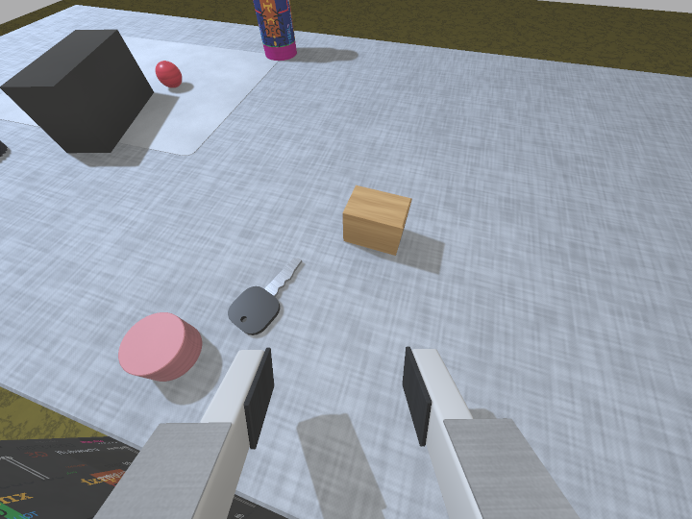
Which object lies further away from the lens, the ball at [168, 74] or the cylinder at [160, 347]?
Answer:
Probably the ball.
When you look at this picture and think about how far things are from the camera, which would you say is nearer, the surface at [292, 185] or the block at [375, 219]?
Answer:
That would be the block at [375, 219].
Of the surface at [60, 26] and the surface at [504, 372], which sits deeper in the scene?
Answer:
The surface at [60, 26], it's more distant.
Camera distance of the key at [260, 303] (centimetres)?
Answer:
I'd say 17.2cm.
Estimate the distance between the camera and the surface at [160, 174]. In centimetres, please.
Answer:
Estimated at 24.3cm.
